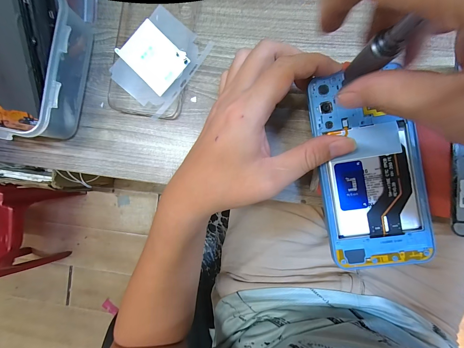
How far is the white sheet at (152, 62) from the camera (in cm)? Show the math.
Edge pixels: (133, 33), (177, 78)
Physical size parallel to the image plane ~ 6.6 cm
Apparent size = sqrt((177 - 133)**2 + (78 - 33)**2) = 63 px
Focal length ~ 230 px
Distance from the camera = focal length * physical size / apparent size = 230 * 6.6 / 63 = 24.1 cm
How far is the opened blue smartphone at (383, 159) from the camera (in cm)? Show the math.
Edge pixels: (343, 71), (373, 267)
Physical size parallel to the image plane ~ 15.9 cm
Apparent size = sqrt((373 - 343)**2 + (267 - 71)**2) = 198 px
Distance from the camera = focal length * physical size / apparent size = 230 * 15.9 / 198 = 18.5 cm
